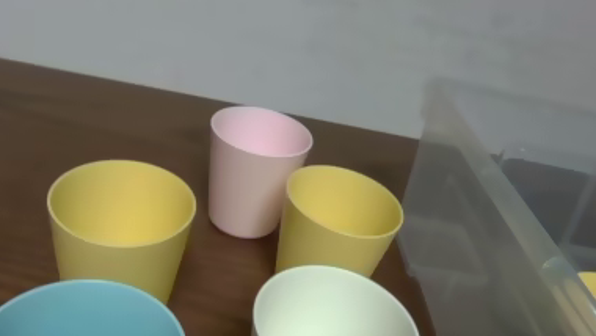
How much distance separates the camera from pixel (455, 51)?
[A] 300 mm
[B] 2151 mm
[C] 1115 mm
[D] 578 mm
[D]
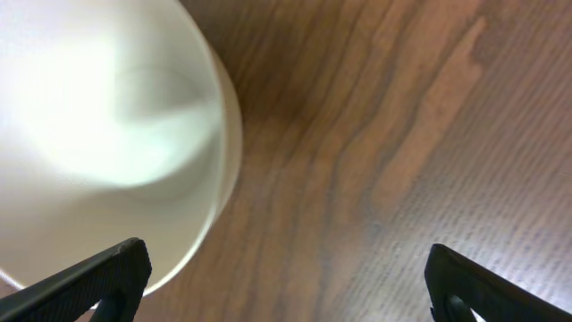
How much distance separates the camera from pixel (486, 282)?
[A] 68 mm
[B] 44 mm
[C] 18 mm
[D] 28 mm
[A]
